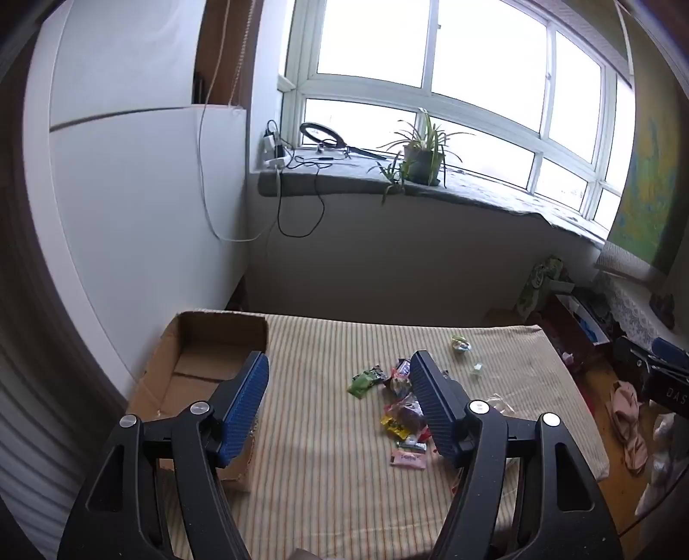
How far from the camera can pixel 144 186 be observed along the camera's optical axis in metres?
0.29

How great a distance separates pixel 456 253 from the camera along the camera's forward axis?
84.0 cm

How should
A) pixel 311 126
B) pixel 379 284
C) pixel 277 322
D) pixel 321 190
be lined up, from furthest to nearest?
pixel 311 126 → pixel 379 284 → pixel 321 190 → pixel 277 322

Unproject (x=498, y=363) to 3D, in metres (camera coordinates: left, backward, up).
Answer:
(-0.314, -0.435, -0.151)

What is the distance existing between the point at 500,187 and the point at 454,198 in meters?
0.75

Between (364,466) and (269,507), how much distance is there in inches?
5.15

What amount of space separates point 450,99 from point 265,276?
1.39m

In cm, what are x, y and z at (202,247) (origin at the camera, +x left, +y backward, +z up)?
(29.4, -51.8, 8.5)

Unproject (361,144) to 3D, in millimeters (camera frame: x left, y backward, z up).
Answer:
(-132, -1326, 791)

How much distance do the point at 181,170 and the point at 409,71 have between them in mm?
1368

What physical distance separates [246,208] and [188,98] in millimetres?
453

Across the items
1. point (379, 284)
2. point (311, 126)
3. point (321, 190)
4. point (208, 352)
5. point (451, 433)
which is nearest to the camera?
point (451, 433)

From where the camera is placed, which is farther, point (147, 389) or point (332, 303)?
point (332, 303)

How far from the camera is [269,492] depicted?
0.23m

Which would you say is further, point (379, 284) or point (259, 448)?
point (379, 284)

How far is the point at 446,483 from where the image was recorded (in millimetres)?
252

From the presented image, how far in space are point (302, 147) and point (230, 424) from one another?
1477 mm

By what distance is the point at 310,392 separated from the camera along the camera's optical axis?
367 mm

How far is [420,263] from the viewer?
86.2cm

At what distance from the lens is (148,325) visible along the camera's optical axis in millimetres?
340

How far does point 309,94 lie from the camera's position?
1.14m

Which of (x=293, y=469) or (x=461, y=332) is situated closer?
(x=293, y=469)

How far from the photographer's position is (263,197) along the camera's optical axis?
2.435 ft
